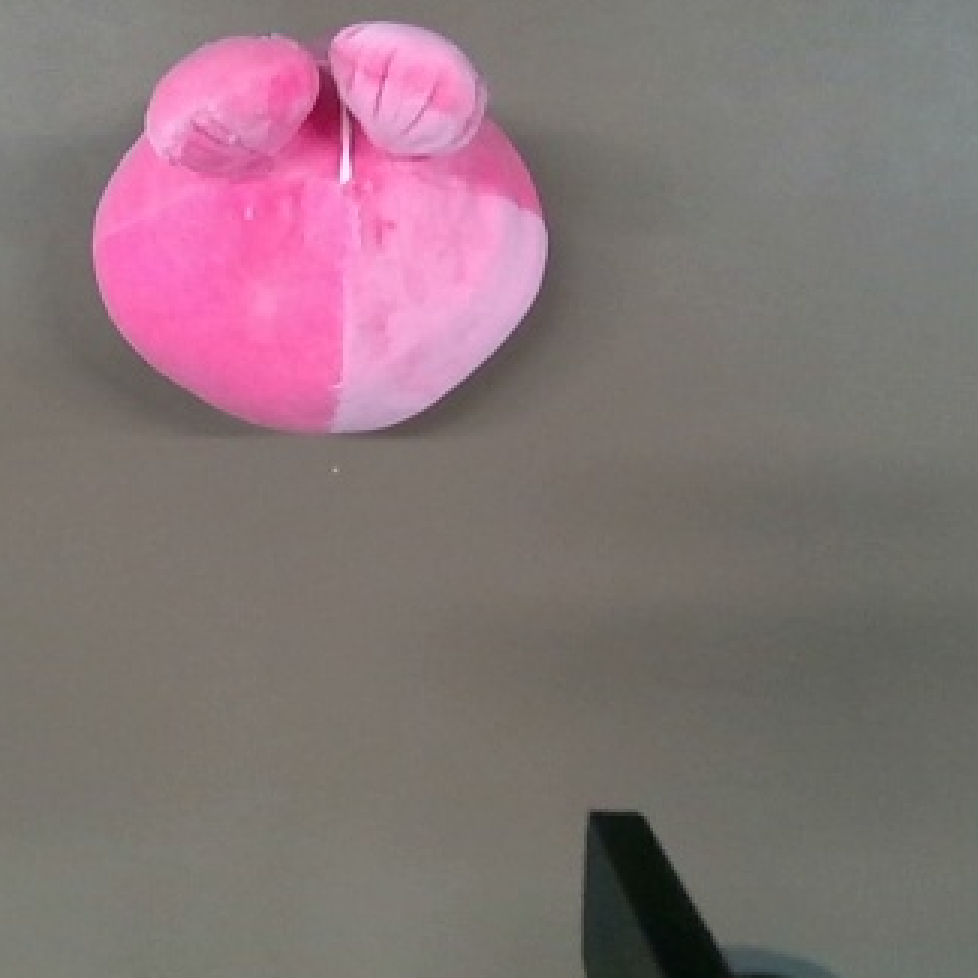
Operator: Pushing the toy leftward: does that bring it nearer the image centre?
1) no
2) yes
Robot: 1
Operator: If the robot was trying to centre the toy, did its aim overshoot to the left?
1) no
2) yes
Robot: 1
